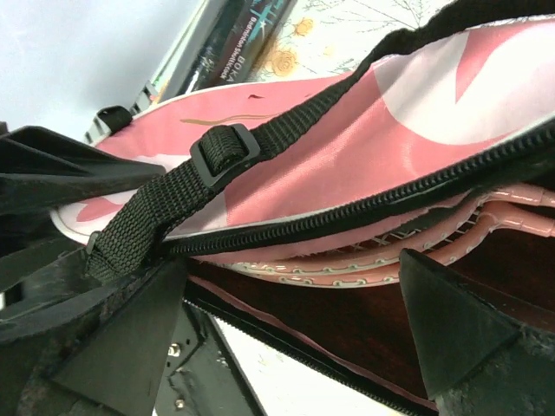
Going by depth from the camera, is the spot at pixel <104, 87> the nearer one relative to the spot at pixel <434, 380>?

No.

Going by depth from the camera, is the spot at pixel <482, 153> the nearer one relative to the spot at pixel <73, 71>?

Yes.

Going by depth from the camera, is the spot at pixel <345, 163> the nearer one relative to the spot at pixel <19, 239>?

Yes.

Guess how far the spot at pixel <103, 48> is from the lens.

Approx. 53.4 cm.

